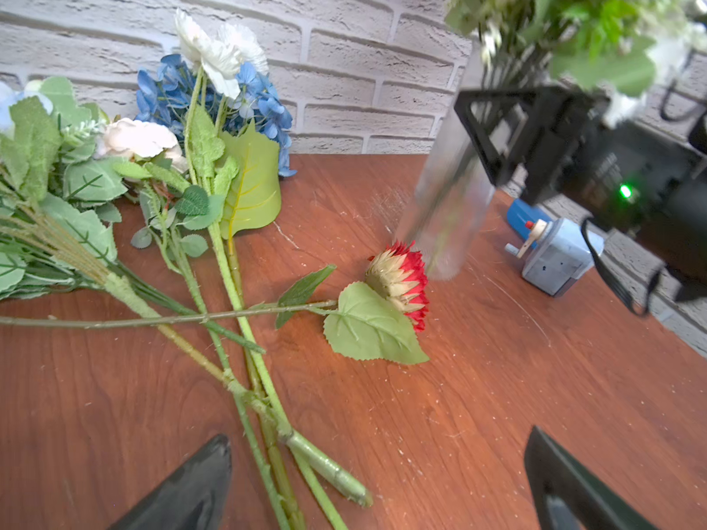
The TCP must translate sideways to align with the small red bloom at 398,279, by 1.6 centimeters to the right.
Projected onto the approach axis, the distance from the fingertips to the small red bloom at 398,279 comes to 17.6 centimeters.
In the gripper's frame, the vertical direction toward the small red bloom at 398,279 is down.
